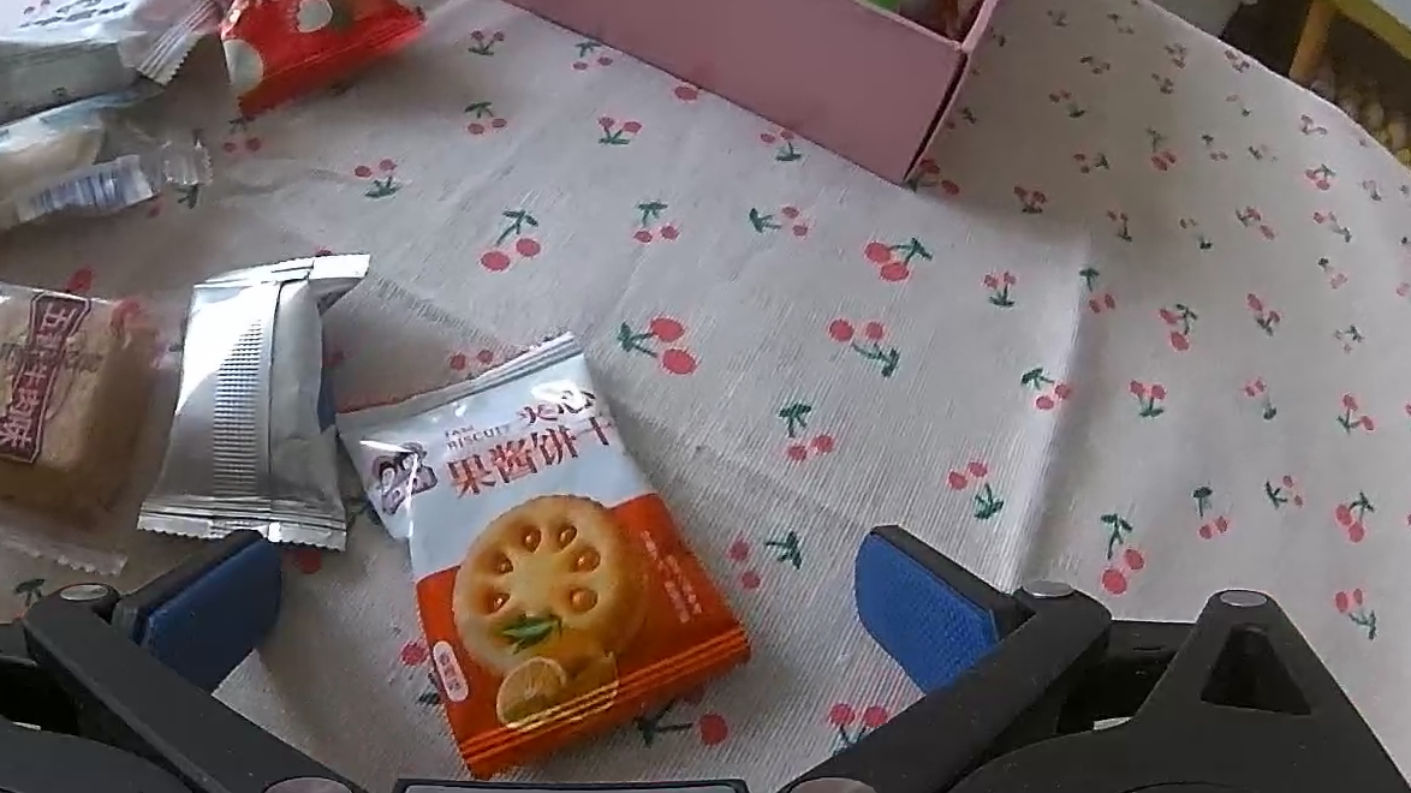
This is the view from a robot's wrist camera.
the orange biscuit packet @ x=567, y=613_width (cm): 4
the silver packet @ x=254, y=434 depth (from camera) (cm): 15
distance camera to the orange biscuit packet @ x=567, y=613 (cm): 14
